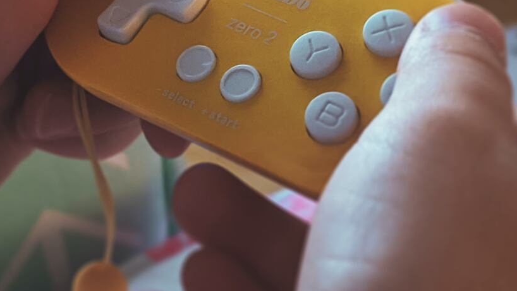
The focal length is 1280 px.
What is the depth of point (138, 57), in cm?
21.2
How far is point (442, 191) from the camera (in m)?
0.17
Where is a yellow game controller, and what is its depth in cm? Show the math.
Location: (240, 38)
Endpoints: (58, 4), (394, 67)
Size in pixels = sqrt((394 - 58)**2 + (67 - 4)**2) = 342 px
Physical size ~ 5.5 cm
Distance from the camera = focal length * physical size / size in pixels = 1280 * 5.5 / 342 = 20.6 cm
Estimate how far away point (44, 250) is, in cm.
29.4
